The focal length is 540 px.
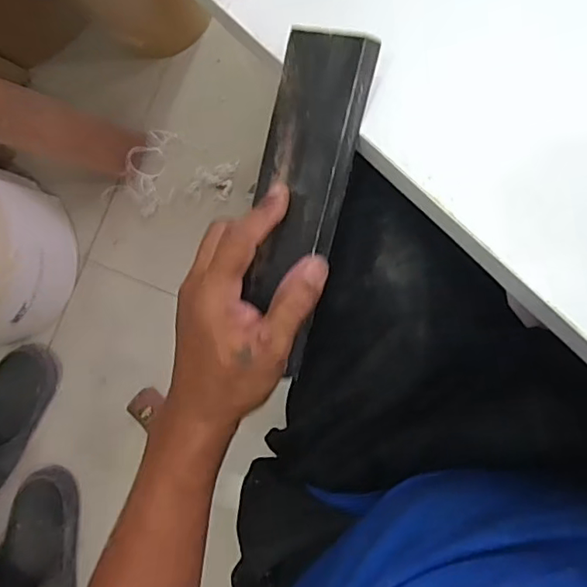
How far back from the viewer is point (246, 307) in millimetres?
342

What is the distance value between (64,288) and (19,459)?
26.7cm

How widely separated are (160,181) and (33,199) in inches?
7.23

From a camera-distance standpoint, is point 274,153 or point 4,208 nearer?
point 274,153

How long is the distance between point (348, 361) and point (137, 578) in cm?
18.4

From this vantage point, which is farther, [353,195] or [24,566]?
[24,566]

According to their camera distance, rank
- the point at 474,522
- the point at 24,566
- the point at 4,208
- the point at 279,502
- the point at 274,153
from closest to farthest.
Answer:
the point at 474,522 < the point at 274,153 < the point at 279,502 < the point at 4,208 < the point at 24,566

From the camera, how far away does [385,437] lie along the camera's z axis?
1.233 ft

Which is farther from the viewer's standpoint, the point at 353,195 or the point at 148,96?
the point at 148,96

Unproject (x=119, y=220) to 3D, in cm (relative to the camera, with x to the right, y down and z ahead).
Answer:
(-27.2, -11.7, 85.7)

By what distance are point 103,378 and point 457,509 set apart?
65.0 cm

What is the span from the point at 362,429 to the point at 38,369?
62.0cm

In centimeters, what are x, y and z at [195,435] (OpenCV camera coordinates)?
(-5.9, 8.4, 33.7)

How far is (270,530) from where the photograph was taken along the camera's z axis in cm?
45.7

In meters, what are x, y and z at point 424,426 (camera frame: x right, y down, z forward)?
(0.087, 0.087, 0.366)

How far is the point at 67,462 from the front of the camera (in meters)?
0.840

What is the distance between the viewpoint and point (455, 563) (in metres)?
0.299

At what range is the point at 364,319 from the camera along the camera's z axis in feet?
1.252

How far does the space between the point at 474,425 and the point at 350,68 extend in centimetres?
23.6

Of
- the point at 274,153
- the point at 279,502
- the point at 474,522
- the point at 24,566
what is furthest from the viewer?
the point at 24,566

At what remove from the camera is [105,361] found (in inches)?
33.73

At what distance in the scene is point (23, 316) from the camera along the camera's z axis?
0.782 meters

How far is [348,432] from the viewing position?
388 millimetres
